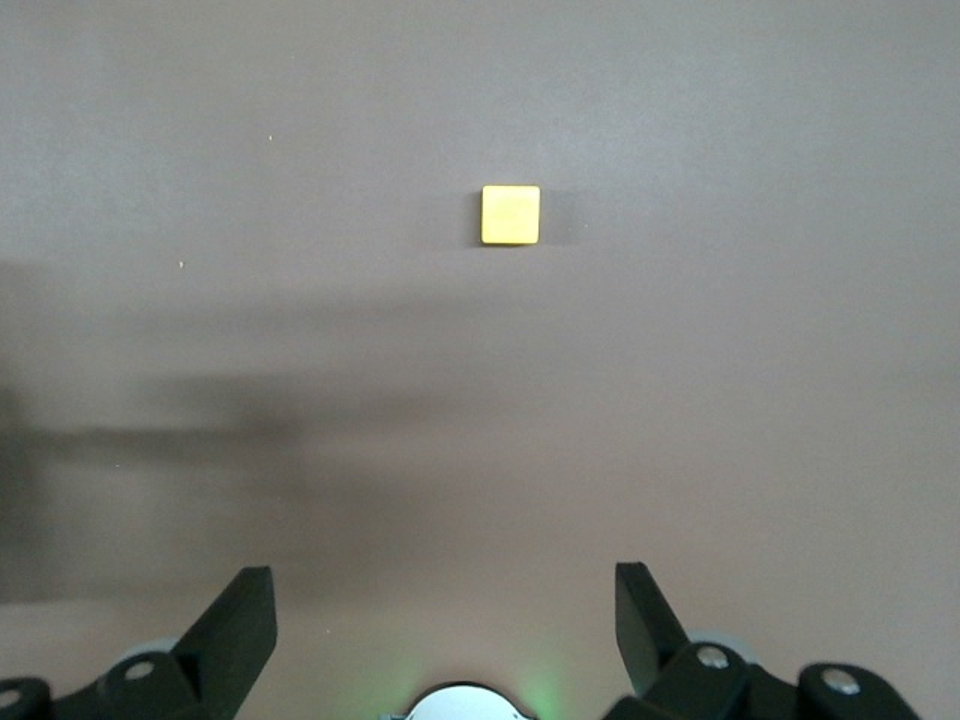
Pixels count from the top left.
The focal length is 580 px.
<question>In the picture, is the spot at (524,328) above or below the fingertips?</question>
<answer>above</answer>
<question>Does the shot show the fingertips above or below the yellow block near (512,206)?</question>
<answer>below</answer>
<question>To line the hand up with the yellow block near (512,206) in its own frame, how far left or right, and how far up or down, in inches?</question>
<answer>right 1.6, up 6.2</answer>
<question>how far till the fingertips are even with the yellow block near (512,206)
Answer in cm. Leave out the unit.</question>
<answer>37.6</answer>
